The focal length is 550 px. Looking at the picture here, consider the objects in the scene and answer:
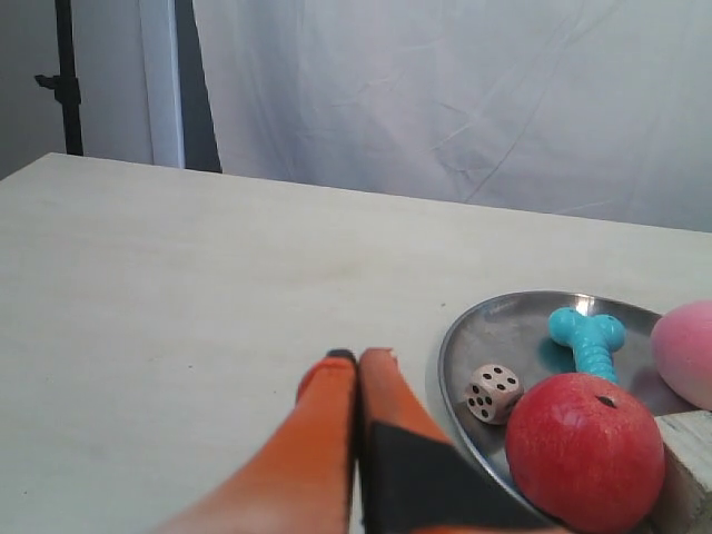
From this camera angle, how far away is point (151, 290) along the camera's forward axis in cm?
46.7

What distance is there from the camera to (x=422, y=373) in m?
0.409

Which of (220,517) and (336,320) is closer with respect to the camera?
(220,517)

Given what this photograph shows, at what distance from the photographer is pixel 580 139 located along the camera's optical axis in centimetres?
78.4

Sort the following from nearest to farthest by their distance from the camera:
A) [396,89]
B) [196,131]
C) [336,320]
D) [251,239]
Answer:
[336,320]
[251,239]
[396,89]
[196,131]

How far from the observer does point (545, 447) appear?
0.950ft

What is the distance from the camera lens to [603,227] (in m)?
0.675

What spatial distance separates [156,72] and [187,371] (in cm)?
79.7

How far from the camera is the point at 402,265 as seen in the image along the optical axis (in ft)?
1.788

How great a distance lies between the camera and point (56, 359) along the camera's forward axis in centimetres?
38.6

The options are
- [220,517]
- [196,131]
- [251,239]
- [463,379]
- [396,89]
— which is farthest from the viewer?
[196,131]

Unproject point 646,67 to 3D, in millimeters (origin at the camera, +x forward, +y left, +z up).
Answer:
(724, -383, 229)

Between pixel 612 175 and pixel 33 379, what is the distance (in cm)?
75.4

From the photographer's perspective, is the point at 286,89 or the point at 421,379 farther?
the point at 286,89

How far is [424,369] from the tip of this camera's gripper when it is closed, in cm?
30.5

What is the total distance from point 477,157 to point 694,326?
18.19 inches

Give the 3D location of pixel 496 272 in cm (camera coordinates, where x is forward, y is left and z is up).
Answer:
(55.3, -14.4, -3.0)

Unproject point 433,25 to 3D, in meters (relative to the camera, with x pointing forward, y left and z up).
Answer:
(0.738, -0.106, 0.291)

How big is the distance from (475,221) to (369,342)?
27.7 cm

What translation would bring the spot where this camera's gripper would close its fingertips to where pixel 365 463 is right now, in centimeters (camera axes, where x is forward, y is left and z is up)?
(-2.3, 0.0, -0.7)

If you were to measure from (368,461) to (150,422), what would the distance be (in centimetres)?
29.7

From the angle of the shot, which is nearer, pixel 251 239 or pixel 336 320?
pixel 336 320

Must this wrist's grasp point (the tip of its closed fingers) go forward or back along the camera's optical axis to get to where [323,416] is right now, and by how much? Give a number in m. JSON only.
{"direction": "back", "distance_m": 0.033}

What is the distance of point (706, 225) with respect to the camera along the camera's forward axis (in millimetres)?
817

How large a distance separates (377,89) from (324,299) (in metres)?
0.412

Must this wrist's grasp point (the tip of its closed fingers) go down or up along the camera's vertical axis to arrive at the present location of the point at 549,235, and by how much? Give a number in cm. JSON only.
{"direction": "up", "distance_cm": 4.0}

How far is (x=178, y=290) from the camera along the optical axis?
0.470 meters
